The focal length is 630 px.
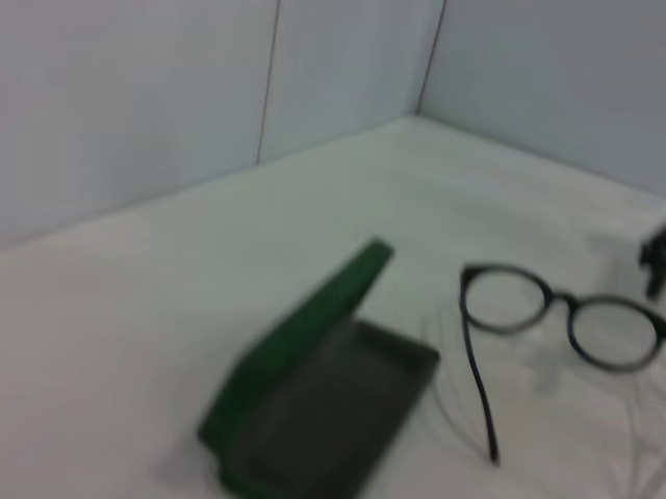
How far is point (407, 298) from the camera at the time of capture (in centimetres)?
48.5

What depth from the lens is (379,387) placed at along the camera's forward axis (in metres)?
0.38

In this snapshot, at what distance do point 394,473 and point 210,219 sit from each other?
0.933ft

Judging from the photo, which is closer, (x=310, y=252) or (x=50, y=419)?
(x=50, y=419)

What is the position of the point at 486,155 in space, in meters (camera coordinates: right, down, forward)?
(0.213, -0.129, 0.845)

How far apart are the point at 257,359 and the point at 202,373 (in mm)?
117

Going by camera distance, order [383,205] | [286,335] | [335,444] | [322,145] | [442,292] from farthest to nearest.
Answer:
[322,145], [383,205], [442,292], [335,444], [286,335]

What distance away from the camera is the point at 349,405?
357 mm

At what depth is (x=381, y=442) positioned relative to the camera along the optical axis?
1.101 ft

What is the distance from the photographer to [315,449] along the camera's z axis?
1.059 ft

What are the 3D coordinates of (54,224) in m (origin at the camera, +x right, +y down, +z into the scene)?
(-0.197, -0.021, 0.464)

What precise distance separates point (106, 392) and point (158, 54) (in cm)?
26.2

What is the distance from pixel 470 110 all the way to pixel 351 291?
660 mm

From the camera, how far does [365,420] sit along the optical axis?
1.145 feet

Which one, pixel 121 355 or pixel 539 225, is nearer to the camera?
pixel 121 355

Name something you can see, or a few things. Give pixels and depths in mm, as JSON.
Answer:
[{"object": "light wall", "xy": [157, 94], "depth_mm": 494}]

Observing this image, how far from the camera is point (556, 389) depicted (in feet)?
1.37

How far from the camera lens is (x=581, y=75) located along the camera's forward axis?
32.43 inches
